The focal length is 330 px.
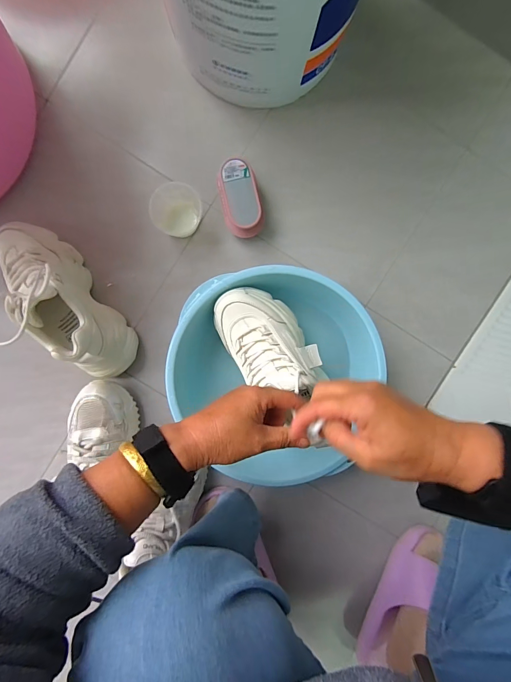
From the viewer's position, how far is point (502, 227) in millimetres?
547

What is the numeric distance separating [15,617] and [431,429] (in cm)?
29.8

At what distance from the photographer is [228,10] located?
1.189ft

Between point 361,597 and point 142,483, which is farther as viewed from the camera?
point 361,597

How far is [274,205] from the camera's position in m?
0.543

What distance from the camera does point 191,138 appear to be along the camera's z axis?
1.770 ft

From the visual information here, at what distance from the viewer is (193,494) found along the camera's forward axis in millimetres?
488

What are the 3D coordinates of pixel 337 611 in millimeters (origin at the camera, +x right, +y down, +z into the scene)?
(141, 466, 574)

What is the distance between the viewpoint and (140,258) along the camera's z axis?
1.750 ft

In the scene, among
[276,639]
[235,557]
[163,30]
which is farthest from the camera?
[163,30]

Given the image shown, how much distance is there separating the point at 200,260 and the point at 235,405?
312 mm

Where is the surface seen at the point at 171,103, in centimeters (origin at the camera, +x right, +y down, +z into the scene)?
(-13.7, -38.5, 53.8)

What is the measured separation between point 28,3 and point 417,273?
78.3cm

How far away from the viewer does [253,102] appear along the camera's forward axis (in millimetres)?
512

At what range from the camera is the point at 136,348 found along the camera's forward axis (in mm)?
509

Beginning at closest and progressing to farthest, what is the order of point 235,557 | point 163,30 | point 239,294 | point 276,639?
1. point 276,639
2. point 235,557
3. point 239,294
4. point 163,30

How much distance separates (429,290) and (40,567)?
23.20 inches

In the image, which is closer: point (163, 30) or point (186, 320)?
point (186, 320)

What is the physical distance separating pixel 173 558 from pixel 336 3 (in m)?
0.587

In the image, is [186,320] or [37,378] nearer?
[186,320]

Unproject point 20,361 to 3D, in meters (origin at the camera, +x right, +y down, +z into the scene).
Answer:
(-0.379, 0.032, 0.530)

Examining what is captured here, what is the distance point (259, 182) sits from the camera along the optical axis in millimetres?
538

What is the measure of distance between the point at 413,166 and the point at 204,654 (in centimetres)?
64.5
